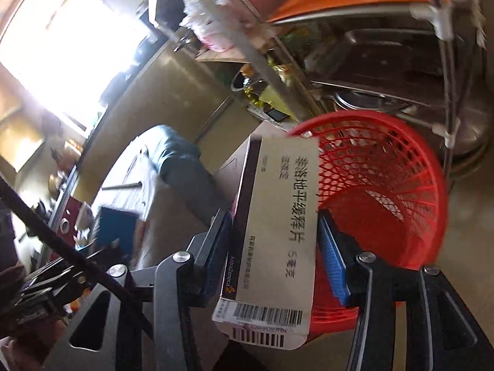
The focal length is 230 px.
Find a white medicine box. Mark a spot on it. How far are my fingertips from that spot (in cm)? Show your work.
Where the fingertips would meet: pixel (272, 217), depth ~ 12.9 cm
White medicine box: pixel (274, 237), depth ~ 10.5 cm
Ahead = object depth - fingertip depth = 10.5 - 12.9 = -2.4 cm
Right of the fingertips ~ 0.1 cm
Down from the fingertips ~ 0.4 cm
Distance = sqrt(ahead**2 + right**2 + down**2) = sqrt((-2.4)**2 + 0.1**2 + 0.4**2) = 2.4 cm
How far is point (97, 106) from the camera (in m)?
1.72
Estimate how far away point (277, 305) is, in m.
0.08
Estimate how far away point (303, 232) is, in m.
0.10
